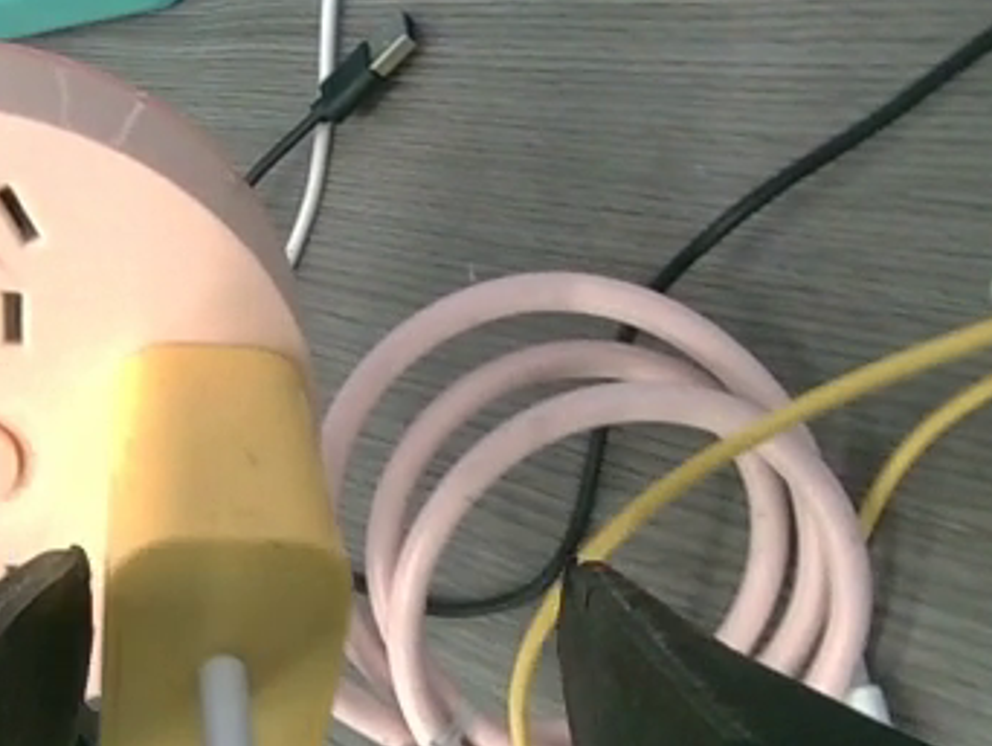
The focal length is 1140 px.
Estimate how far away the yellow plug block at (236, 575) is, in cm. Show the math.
Physical span ≈ 2.6 cm
Edge pixels: (106, 572), (350, 578)
Span in pixels = √((350 - 106)² + (578 - 572)²) = 244 px
Distance = focal length × physical span / span in pixels = 1140 × 2.6 / 244 = 12.1 cm
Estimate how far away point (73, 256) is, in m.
0.143
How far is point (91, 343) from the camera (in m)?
0.150
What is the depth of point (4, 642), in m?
0.118
